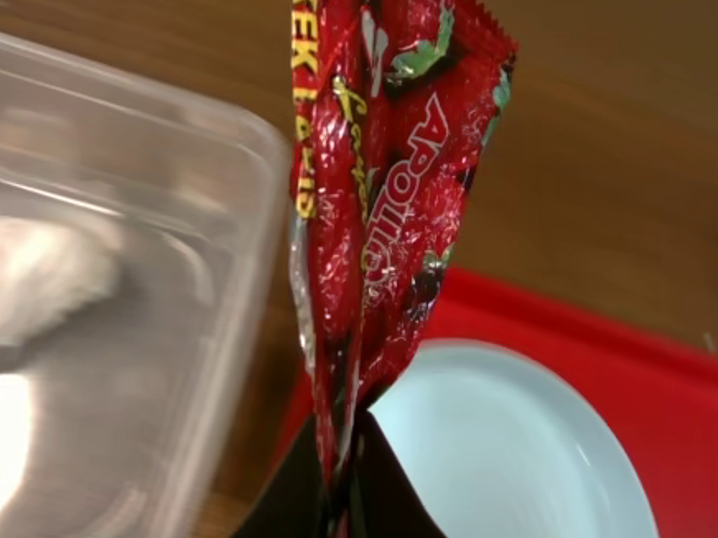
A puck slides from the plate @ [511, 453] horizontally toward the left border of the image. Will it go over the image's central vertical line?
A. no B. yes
B
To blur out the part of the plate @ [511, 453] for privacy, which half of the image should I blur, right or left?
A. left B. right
B
